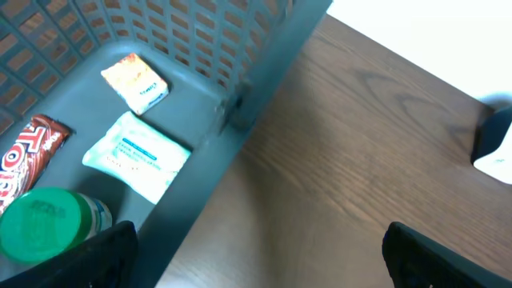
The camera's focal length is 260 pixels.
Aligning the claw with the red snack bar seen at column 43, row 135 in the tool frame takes 10.2 in left and 2.2 in down.
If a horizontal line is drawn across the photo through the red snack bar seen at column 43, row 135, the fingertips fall below it.
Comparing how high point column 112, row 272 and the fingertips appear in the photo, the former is lower.
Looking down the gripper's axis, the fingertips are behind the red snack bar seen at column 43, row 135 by 8.4 in.
